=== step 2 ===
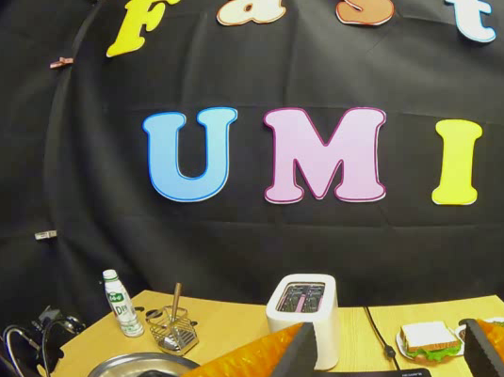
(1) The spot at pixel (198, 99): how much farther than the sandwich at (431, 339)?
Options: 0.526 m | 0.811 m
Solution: 0.526 m
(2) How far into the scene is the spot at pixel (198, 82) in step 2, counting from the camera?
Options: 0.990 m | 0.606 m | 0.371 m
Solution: 0.990 m
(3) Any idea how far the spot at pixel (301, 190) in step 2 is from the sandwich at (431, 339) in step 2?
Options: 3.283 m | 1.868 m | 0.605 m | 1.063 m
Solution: 0.605 m
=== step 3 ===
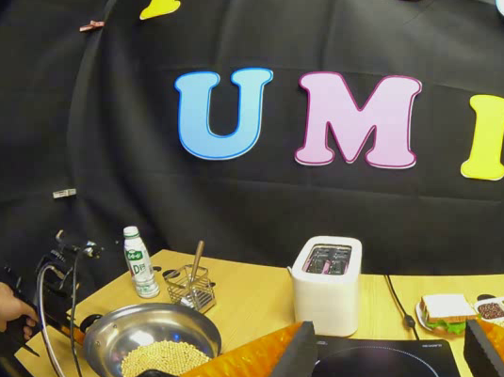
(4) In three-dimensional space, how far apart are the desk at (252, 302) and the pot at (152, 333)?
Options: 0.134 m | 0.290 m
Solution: 0.290 m
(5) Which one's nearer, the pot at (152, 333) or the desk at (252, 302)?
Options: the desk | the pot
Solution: the pot
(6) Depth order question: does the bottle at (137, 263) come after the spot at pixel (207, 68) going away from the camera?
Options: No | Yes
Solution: No
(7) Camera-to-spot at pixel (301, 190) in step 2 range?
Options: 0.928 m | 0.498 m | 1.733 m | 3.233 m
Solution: 0.928 m
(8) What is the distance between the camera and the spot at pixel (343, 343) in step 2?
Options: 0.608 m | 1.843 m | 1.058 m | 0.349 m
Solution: 0.608 m
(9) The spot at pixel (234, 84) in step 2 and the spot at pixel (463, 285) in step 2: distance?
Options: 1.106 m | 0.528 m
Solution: 1.106 m
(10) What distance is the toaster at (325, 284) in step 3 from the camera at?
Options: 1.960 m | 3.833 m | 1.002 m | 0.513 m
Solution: 0.513 m
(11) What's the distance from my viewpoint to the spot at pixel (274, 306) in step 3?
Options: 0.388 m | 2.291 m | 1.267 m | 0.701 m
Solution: 0.701 m
